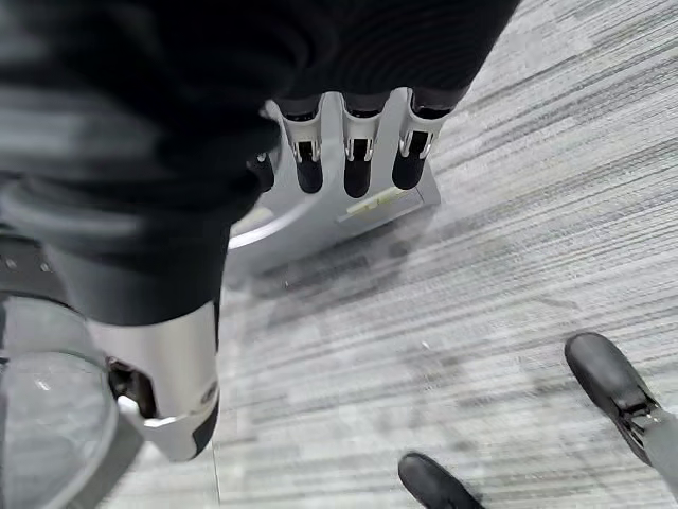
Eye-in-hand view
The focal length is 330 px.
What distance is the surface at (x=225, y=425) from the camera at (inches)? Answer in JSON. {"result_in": 33.1}
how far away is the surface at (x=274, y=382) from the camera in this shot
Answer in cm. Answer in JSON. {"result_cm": 79.0}
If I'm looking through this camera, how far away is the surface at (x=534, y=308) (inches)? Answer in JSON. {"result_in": 22.7}
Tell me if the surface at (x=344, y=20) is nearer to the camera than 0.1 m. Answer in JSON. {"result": true}
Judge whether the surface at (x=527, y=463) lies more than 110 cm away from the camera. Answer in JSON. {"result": false}
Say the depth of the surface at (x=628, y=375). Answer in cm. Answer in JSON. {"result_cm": 50.4}
